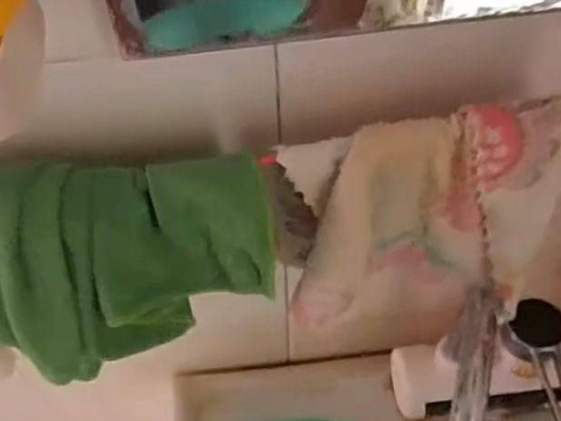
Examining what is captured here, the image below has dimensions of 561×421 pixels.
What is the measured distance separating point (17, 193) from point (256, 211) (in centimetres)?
11.9

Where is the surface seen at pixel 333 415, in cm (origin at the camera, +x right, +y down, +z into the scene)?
(4.9, 19.4, 64.4)

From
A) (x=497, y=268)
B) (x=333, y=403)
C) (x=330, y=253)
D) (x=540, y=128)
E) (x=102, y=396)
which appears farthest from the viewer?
(x=102, y=396)

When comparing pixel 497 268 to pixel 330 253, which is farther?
pixel 497 268

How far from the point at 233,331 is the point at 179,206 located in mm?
511

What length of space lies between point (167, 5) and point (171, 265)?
1.886 feet

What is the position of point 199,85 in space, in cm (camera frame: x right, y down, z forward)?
(-4.6, -7.0, 37.3)

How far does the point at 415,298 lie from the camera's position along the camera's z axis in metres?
0.578

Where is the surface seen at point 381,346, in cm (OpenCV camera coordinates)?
(9.0, 12.2, 60.9)

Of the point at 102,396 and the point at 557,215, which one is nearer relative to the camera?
the point at 557,215

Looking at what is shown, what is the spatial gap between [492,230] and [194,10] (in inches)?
21.79

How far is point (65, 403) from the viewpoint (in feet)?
2.587

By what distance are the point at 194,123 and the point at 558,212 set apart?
0.304m

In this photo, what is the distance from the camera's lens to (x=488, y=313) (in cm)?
39.4

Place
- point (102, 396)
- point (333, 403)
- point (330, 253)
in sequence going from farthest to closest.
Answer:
point (102, 396)
point (333, 403)
point (330, 253)

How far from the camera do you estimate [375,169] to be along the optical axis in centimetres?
34.2

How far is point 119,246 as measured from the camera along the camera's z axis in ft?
1.147

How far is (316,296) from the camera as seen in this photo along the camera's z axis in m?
0.383

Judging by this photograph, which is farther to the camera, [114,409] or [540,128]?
[114,409]

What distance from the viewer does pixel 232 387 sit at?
650 mm

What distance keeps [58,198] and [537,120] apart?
0.777 ft

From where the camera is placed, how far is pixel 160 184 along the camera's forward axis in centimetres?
33.9

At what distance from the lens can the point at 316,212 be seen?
365mm
